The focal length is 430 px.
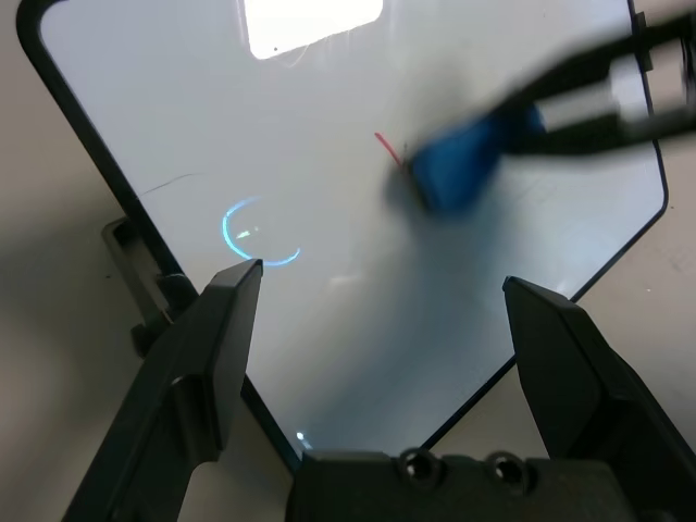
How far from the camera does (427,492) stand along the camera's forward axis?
56mm

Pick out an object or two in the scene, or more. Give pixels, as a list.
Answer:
- short red stroke (385,145)
- eraser (457,169)
